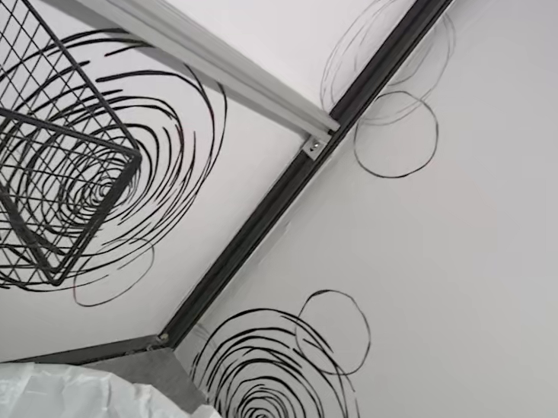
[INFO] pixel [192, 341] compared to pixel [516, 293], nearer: Pixel [516, 293]
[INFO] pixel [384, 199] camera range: 73.9 cm
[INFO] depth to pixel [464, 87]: 70.6 cm
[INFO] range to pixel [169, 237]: 68.1 cm
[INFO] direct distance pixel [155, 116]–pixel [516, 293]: 48.1 cm
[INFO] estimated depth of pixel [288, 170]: 77.9 cm
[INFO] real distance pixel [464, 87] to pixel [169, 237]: 43.6 cm
